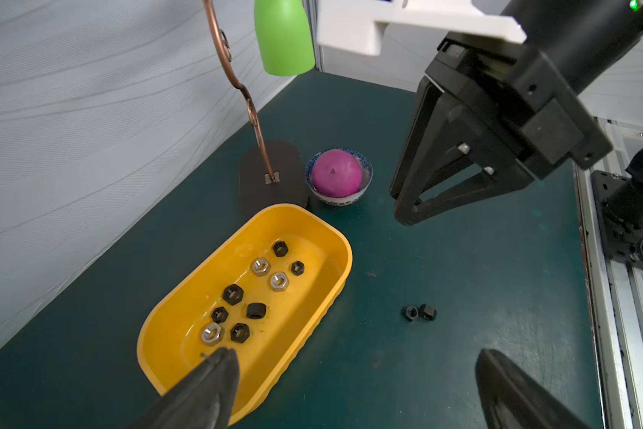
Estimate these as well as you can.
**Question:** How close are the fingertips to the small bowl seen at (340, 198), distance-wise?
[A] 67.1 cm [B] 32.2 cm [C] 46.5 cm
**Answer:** [B] 32.2 cm

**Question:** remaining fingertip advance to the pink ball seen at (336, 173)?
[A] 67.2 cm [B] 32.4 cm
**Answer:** [B] 32.4 cm

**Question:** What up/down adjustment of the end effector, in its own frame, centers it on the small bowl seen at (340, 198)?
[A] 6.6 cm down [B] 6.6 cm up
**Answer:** [A] 6.6 cm down

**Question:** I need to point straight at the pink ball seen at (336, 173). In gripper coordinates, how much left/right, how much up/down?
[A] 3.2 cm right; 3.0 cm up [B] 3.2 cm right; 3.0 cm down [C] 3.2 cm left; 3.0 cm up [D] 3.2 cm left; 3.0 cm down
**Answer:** [D] 3.2 cm left; 3.0 cm down

